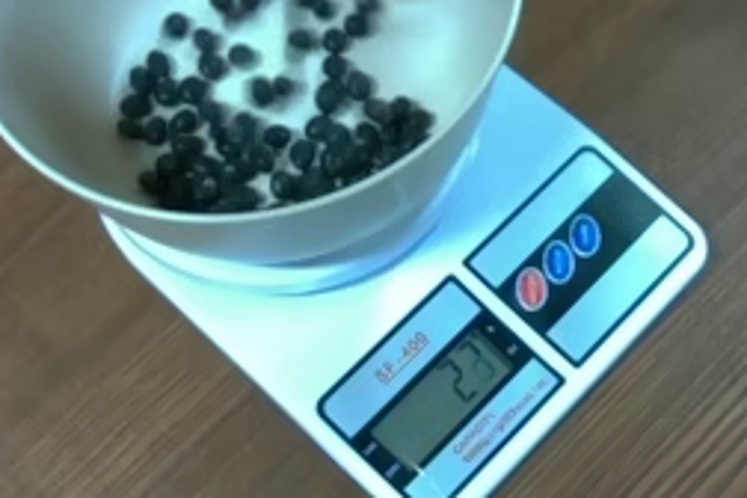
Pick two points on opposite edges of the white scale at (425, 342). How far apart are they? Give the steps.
Physical size: about 15.0 cm
Edges: (268, 391), (550, 99)
Apparent size = sqrt((550 - 268)^2 + (391 - 99)^2) = 406 px
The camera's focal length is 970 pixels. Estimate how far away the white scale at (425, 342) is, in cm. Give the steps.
Depth = focal length * physical size / apparent size = 970 * 15.0 / 406 = 35.8 cm
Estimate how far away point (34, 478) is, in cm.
33.8
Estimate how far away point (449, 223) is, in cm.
34.4
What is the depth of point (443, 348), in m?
0.33
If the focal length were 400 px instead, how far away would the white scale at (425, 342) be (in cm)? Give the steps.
Depth = focal length * physical size / apparent size = 400 * 15.0 / 406 = 14.8 cm
